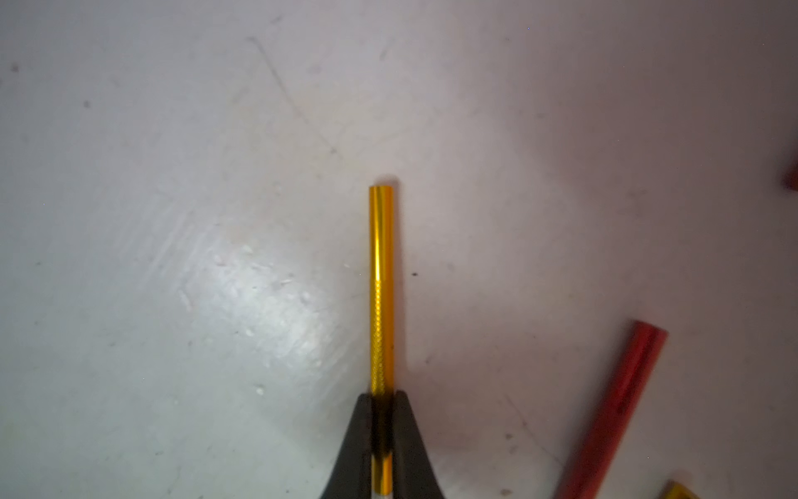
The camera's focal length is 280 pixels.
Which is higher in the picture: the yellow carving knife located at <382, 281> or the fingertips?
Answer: the yellow carving knife located at <382, 281>
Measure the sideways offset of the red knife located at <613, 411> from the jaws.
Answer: right 7.4 centimeters
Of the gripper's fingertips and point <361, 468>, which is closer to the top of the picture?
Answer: the gripper's fingertips
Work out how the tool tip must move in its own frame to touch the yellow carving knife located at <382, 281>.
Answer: left 0.2 centimeters; up 4.0 centimeters; forward 1.3 centimeters
